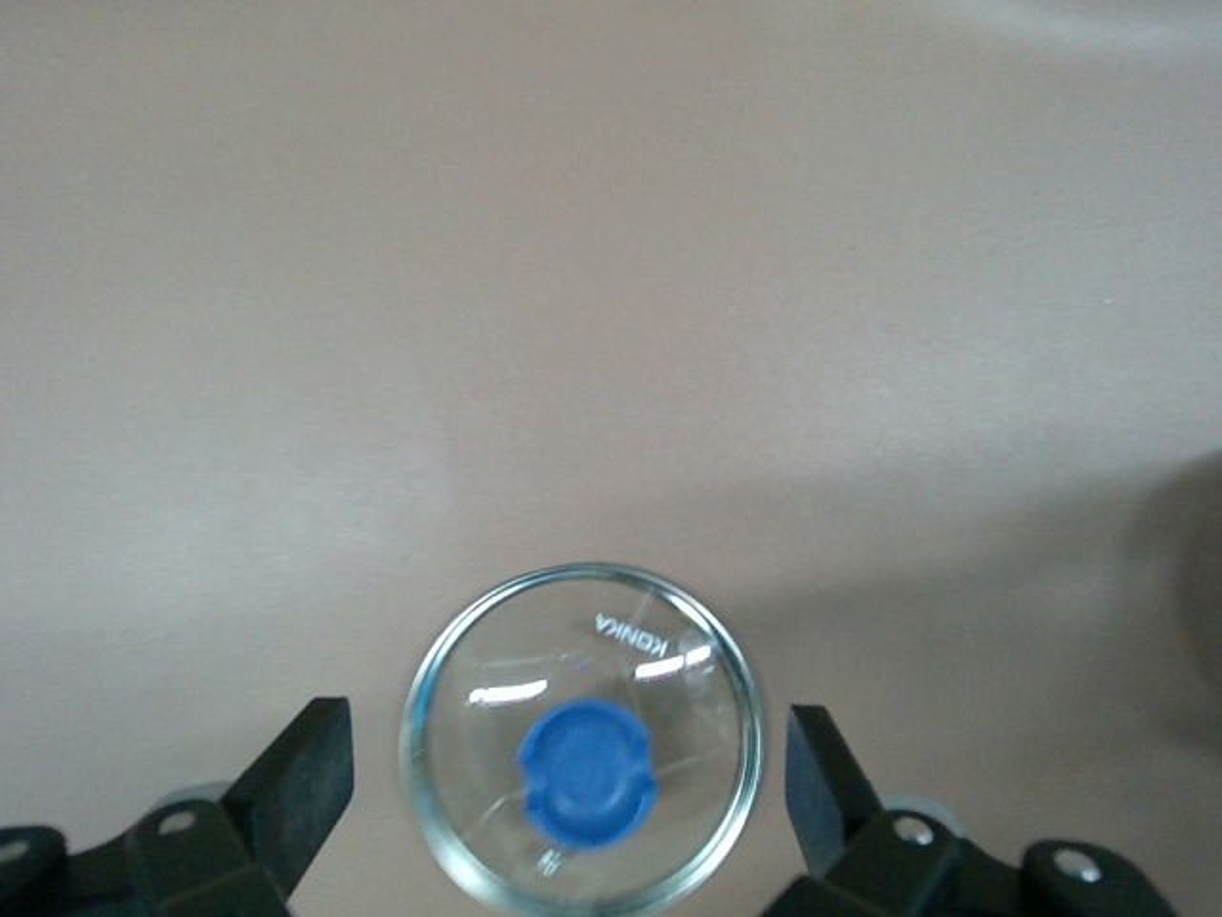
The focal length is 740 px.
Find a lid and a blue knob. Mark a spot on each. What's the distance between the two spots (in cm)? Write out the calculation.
Lid: at (583, 744), depth ≈ 31.0 cm
Blue knob: at (592, 784), depth ≈ 30.8 cm
Offset in the image plane ≈ 1.7 cm
Depth offset = 31.0 − 30.8 = 0.2 cm
Total distance = √(offset in the image plane² + depth offset²) = √(1.7² + 0.2²) = 1.7 cm
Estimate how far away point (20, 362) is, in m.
0.360
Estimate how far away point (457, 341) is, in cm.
37.1
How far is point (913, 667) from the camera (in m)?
0.373
